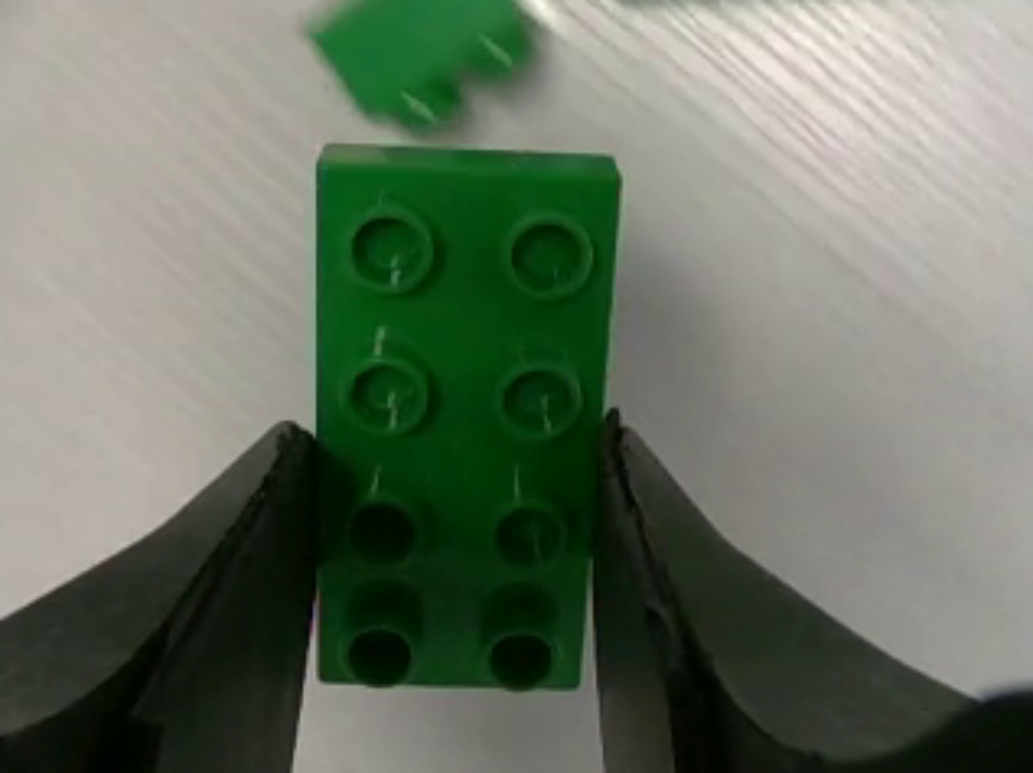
1. How far away from the viewer does the small green studded plastic brick near (464, 262) sit in metres? Tell me briefly.
That's 0.138 m.
2. What's the physical length of the small green studded plastic brick near (464, 262) in metres? Tell me briefly.
About 0.063 m, I think.
3. How wide is the small green studded plastic brick near (464, 262), so I know how far to open the claw in metres? Tell me briefly.
That'd be about 0.031 m.
